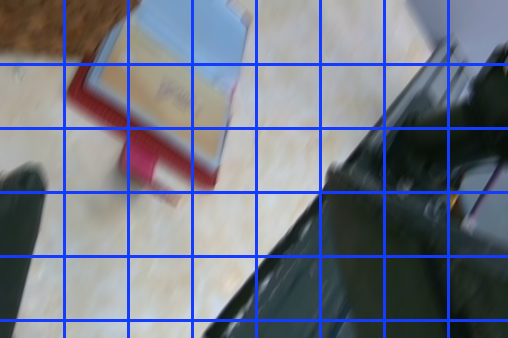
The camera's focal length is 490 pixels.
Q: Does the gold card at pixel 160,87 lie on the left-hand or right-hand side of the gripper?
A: Left.
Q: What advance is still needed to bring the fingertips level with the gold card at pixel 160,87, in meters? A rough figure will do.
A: 0.11 m.
